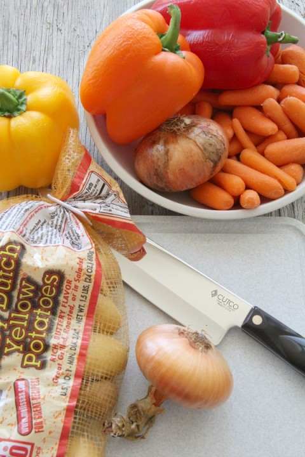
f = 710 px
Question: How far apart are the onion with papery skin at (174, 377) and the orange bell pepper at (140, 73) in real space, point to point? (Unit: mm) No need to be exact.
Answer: 245

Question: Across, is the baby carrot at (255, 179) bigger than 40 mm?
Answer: no

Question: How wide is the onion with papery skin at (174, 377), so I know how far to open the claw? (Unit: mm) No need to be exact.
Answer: 74

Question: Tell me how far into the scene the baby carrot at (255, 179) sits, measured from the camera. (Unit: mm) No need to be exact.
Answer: 627

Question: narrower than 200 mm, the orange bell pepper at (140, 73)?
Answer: yes

